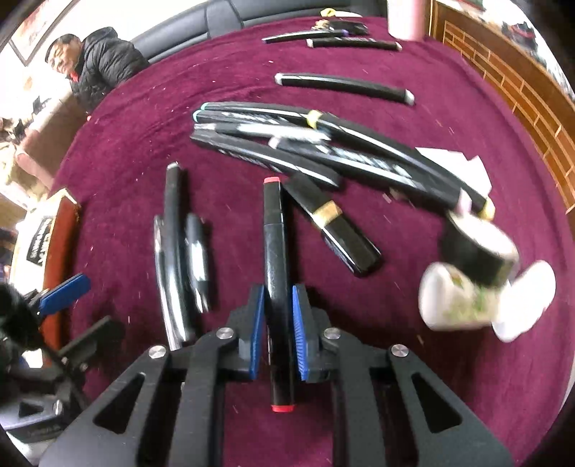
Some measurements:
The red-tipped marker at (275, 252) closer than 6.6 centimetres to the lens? no
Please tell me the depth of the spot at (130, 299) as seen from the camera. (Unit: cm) 15 centimetres
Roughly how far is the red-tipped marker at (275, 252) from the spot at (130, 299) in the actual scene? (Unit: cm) 13 centimetres
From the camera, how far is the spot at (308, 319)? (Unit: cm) 9 centimetres
